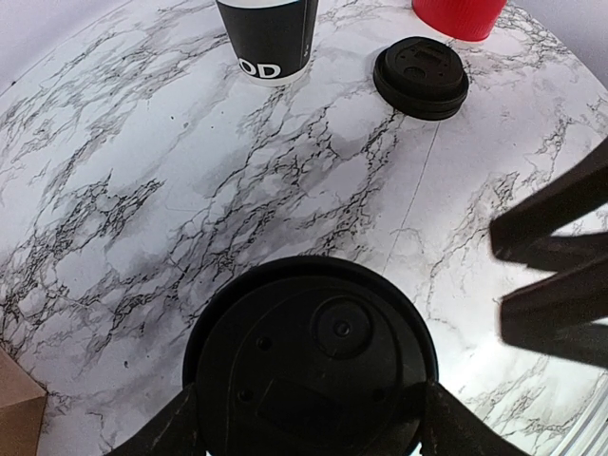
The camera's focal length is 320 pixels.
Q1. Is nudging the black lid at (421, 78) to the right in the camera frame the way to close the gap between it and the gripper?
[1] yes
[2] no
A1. 2

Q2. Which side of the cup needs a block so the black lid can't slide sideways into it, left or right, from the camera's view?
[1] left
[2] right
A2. 2

